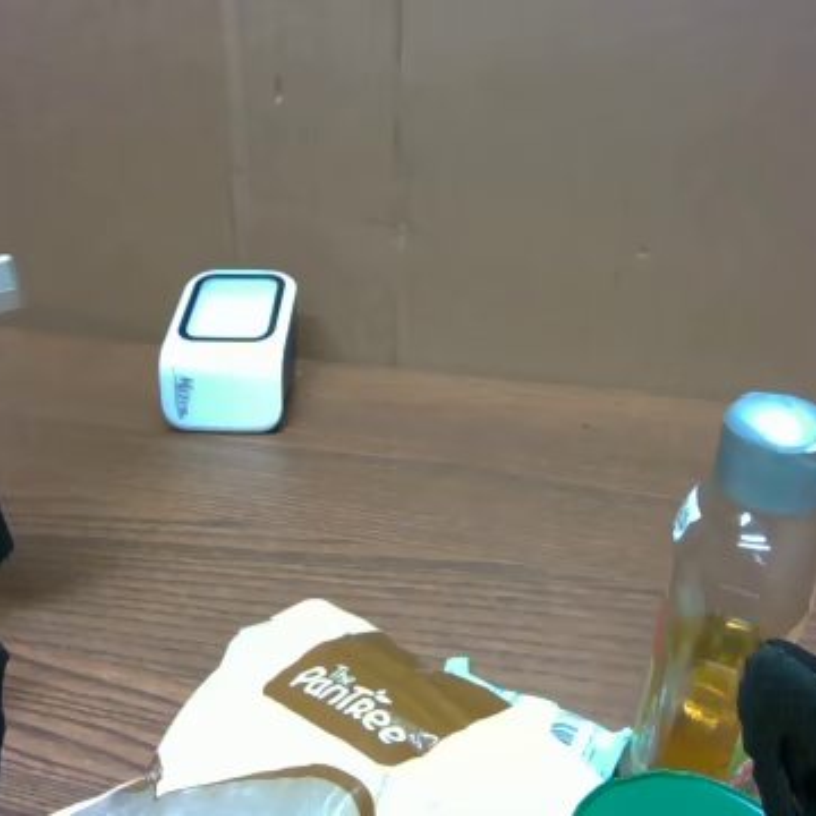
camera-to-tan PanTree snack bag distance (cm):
24.9
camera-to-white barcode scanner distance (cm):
52.3
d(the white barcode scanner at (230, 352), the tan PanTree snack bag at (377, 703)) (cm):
32.6
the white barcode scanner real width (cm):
9.3
